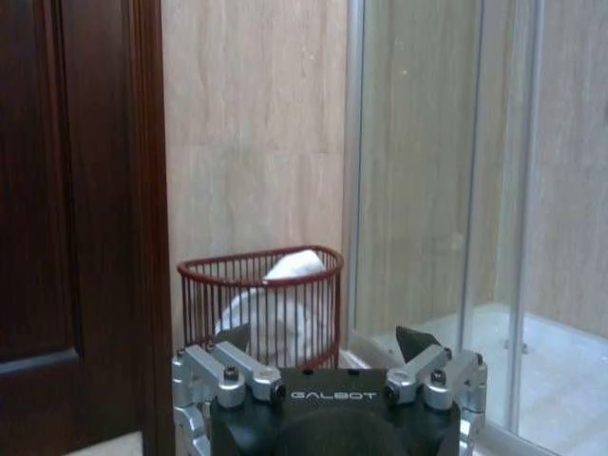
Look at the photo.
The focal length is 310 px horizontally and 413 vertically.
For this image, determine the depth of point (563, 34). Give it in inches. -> About 45.4 in
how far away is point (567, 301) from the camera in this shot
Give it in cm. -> About 115.0 cm
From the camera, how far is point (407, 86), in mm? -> About 753 mm
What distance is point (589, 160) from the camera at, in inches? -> About 43.1 in
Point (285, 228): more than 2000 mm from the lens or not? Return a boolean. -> False
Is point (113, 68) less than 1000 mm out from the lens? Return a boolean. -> True
